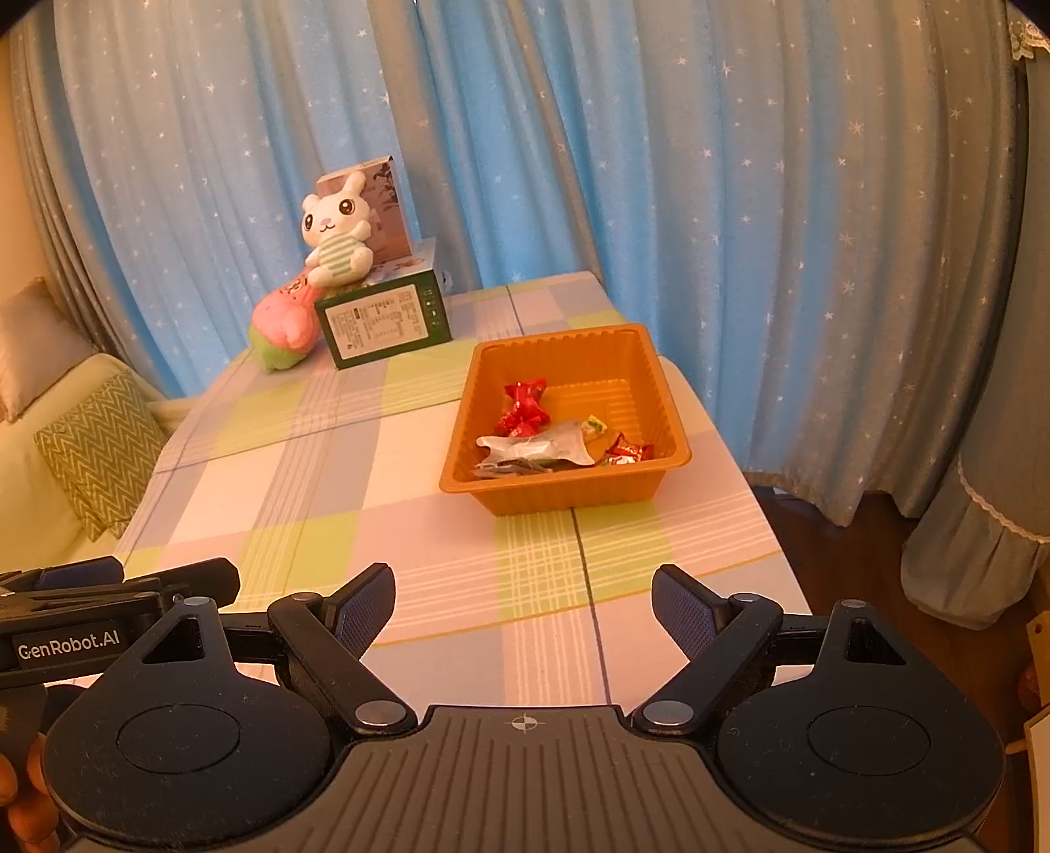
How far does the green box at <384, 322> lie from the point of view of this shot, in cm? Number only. 75.0
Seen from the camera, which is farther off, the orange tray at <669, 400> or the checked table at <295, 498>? checked table
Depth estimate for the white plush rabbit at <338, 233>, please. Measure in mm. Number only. 693
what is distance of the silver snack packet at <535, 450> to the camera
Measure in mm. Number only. 488
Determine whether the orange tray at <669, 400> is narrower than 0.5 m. yes
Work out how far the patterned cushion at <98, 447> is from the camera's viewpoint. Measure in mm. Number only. 1035
